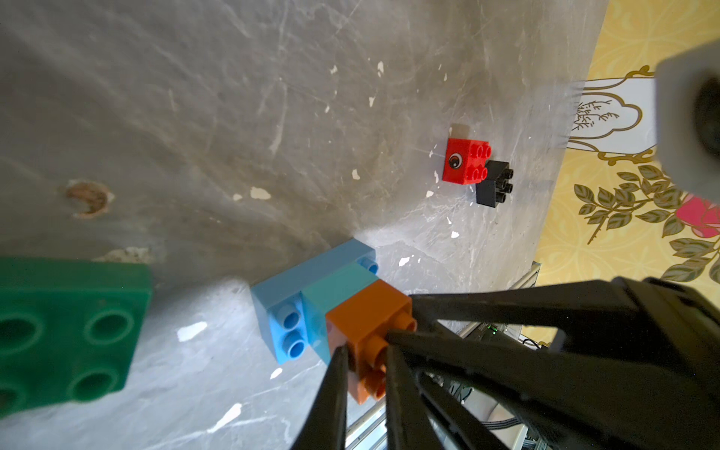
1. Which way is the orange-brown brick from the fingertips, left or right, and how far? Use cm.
Centering the tool tip on the orange-brown brick calls for a sideways translation of 0.6cm to the right.
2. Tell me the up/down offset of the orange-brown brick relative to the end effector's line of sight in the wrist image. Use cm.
Seen from the wrist camera, the orange-brown brick sits off the gripper axis vertically, at 1.0cm up.
